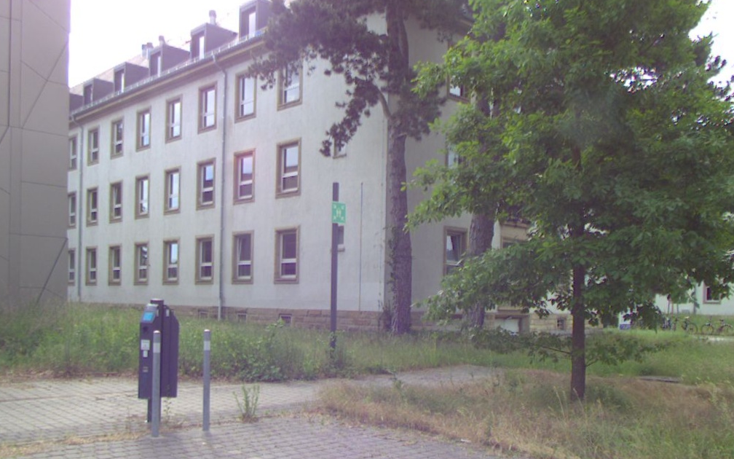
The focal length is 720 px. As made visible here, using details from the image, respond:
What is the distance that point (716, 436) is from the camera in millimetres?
7400

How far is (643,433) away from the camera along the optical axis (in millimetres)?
7482

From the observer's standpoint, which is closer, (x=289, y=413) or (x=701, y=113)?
(x=289, y=413)

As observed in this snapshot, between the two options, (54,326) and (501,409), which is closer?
(501,409)

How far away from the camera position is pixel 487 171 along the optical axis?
976 cm

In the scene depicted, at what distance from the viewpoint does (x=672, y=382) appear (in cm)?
1175

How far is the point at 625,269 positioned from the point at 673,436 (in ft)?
6.60

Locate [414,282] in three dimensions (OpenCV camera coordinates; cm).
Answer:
(168, 187, 2687)

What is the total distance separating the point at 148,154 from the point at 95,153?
8.10 meters

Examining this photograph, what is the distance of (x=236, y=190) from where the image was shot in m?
32.0

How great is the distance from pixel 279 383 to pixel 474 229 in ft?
35.6

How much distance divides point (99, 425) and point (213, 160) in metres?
26.5

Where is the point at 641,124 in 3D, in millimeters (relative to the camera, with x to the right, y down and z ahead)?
(3505, -1279, 10106)

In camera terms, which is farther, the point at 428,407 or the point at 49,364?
the point at 49,364

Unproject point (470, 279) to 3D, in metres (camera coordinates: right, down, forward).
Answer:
(1.25, 0.60, 9.17)

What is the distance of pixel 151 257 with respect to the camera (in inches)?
1438

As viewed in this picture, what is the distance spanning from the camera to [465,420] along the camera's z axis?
8223mm

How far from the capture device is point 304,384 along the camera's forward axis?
11783 millimetres

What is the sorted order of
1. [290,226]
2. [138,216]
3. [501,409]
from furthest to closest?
1. [138,216]
2. [290,226]
3. [501,409]

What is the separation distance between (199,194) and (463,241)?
12.8 meters

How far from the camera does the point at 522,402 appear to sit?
996cm

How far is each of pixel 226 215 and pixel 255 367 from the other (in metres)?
20.6

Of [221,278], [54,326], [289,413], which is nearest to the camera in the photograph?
[289,413]
